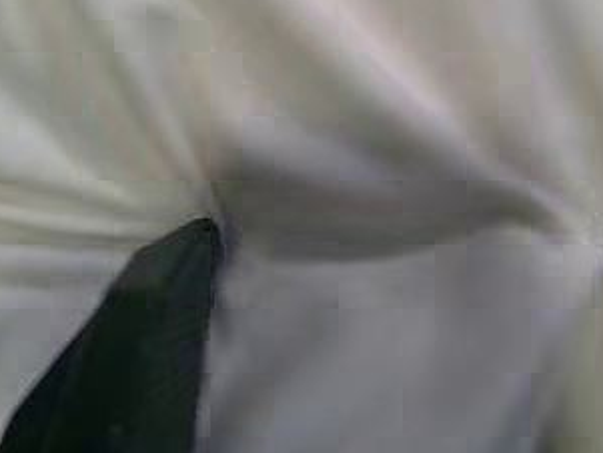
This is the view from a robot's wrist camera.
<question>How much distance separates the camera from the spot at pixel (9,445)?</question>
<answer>It's about 0.074 m away.</answer>
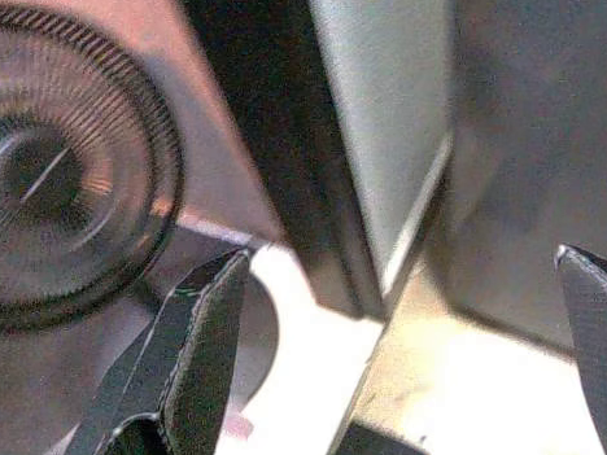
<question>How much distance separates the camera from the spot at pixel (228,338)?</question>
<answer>It's about 0.101 m away.</answer>
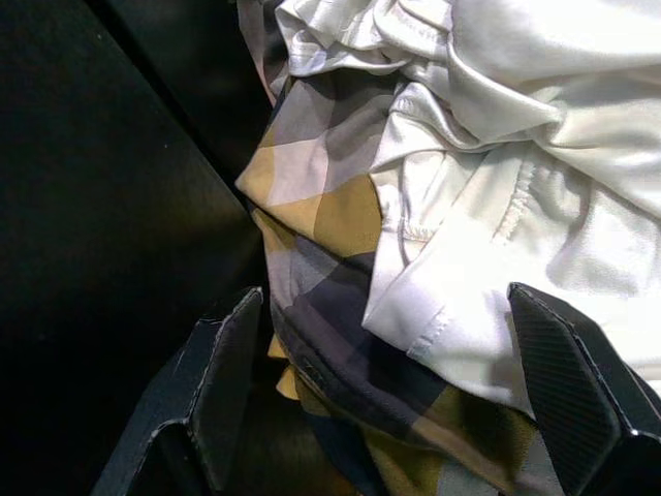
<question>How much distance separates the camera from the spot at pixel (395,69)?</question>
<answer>It's about 0.158 m away.</answer>
